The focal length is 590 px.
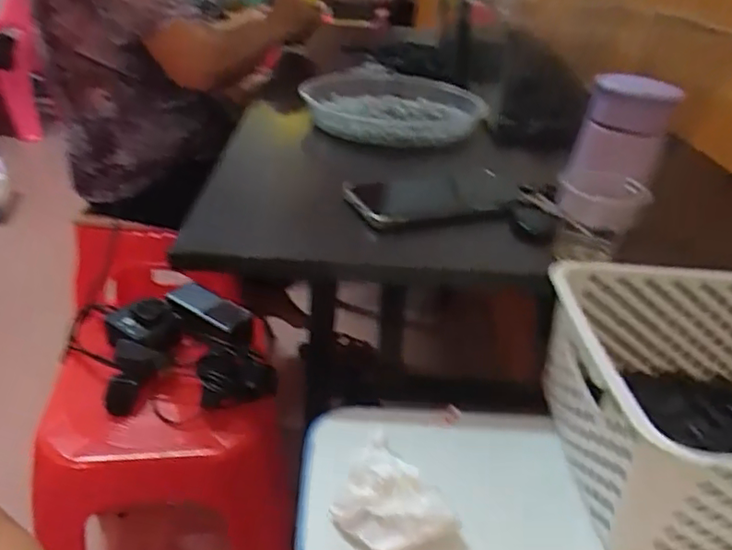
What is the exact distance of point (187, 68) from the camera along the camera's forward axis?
92.1 cm

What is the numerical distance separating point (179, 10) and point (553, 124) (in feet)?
2.06

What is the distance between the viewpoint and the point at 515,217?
547mm

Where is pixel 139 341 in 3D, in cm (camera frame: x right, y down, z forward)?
(-29.5, 8.7, 75.6)

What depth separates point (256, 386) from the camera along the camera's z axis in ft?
2.26

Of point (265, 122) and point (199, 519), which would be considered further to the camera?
point (199, 519)

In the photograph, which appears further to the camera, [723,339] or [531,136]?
[531,136]

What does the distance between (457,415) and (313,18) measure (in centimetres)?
98.2

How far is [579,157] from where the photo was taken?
1.801ft

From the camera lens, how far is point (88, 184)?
41.44 inches

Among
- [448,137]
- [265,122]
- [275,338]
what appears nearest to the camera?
[448,137]

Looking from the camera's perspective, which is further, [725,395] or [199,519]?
[199,519]

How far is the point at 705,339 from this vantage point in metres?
0.50

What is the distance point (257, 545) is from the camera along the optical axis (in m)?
0.67

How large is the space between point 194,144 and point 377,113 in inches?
20.37

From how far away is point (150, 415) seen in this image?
69.2cm

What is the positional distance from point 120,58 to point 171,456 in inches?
26.38

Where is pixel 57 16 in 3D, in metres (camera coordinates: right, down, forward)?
(-0.518, -0.434, 0.990)

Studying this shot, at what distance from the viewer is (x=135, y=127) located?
1.03 metres

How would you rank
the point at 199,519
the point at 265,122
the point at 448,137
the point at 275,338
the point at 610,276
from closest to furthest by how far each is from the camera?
the point at 610,276 → the point at 448,137 → the point at 265,122 → the point at 199,519 → the point at 275,338

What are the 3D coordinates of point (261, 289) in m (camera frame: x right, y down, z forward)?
(-0.246, 0.035, 1.375)

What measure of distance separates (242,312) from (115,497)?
29.0 centimetres

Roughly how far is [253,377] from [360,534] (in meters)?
0.37
